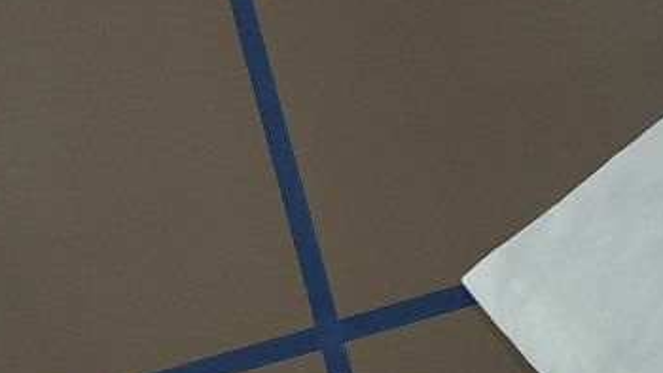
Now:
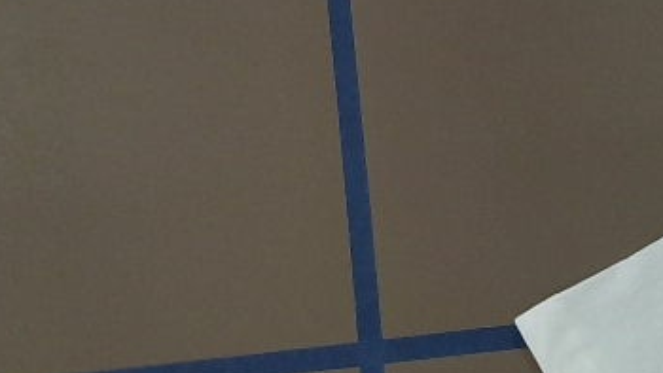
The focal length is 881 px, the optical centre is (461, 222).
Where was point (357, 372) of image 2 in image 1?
[319, 355]
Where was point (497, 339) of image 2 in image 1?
[448, 301]
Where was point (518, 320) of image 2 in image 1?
[464, 279]
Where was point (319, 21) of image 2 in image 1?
[225, 22]
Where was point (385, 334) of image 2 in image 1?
[340, 314]
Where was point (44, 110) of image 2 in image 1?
out of view
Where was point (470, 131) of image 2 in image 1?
[390, 106]
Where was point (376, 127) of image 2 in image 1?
[298, 117]
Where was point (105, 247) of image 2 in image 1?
[54, 276]
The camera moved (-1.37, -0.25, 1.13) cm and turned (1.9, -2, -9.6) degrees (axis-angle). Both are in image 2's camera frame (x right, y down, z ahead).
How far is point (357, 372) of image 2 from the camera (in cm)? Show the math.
Match in image 1: (319, 355)
Lens distortion: small
With the camera's turn undone = (319, 355) rotated by (-1.9, 2, 9.6) degrees = (327, 361)
Disparity in x = 327 - 357 = -30 px
Pixels from centre = 327 - 461 = -134 px
Depth = (focal length · move right - pixels from centre · move ahead) / disparity = (881 · (-1.37) - (-134) · 1.13) / (-30) = (-1206.97 - (-151.42)) / (-30) = -1055.55 / (-30) = 35.2 cm
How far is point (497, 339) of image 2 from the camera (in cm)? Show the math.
Match in image 1: (448, 301)
Lens distortion: small
With the camera's turn undone = (448, 301) rotated by (-1.9, 2, 9.6) degrees = (463, 330)
Disparity in x = 463 - 497 = -34 px
Pixels from centre = 463 - 461 = 2 px
Depth = (focal length · move right - pixels from centre · move ahead) / disparity = (881 · (-1.37) - 2 · 1.13) / (-34) = (-1206.97 - 2.26) / (-34) = -1209.23 / (-34) = 35.6 cm
